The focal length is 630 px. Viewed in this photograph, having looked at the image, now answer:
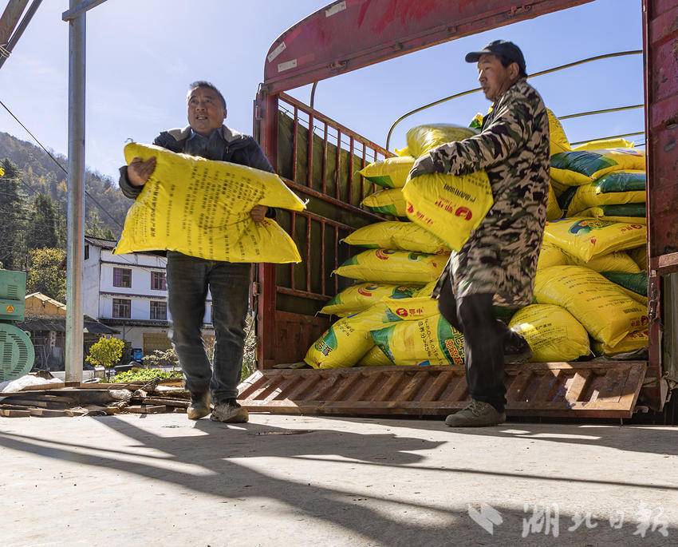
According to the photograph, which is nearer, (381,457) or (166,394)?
(381,457)

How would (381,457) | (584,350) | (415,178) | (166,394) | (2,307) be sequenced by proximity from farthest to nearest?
(2,307) → (166,394) → (584,350) → (415,178) → (381,457)

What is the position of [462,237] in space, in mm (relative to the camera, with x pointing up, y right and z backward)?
(151, 518, -2637)

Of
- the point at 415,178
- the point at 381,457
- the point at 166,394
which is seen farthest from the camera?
the point at 166,394

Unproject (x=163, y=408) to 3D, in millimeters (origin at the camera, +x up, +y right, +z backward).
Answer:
(-775, -1011, -3607)

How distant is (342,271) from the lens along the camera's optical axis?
4.56 meters

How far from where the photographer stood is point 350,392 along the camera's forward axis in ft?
11.6

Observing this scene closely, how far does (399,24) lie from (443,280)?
1.85 m

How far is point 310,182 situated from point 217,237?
6.40 feet

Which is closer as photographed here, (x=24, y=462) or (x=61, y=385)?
(x=24, y=462)

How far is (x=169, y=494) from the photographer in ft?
4.00

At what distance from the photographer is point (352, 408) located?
329 cm

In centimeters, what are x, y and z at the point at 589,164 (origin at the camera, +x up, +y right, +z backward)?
(64, 147, -368)

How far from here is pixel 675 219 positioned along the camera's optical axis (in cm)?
274

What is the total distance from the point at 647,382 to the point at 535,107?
1285 mm

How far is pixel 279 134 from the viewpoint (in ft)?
14.6

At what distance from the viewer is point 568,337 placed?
3.16m

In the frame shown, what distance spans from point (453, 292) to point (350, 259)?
1.82m

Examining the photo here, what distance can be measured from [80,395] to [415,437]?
261cm

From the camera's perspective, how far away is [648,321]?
9.64 ft

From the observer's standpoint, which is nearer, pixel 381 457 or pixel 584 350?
pixel 381 457

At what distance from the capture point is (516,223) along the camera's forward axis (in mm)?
2643

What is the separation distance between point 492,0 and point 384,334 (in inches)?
79.1
